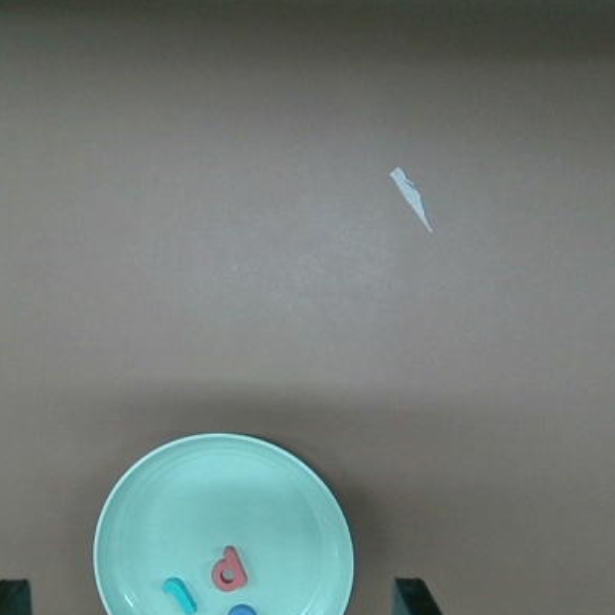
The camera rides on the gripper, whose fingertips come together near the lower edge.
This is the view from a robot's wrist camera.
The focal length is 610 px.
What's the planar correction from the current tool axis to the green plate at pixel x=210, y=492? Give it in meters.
0.023 meters left and 0.068 meters down
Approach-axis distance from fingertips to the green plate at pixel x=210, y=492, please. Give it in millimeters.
309 millimeters
